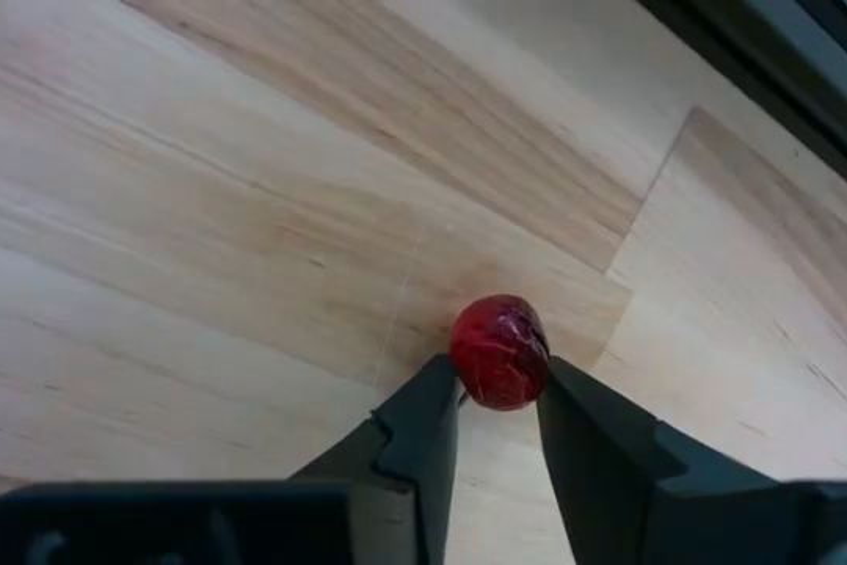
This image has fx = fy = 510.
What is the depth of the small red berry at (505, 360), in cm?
10.4
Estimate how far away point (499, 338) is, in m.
0.100
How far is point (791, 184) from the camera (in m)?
0.129
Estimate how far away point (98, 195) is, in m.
0.086
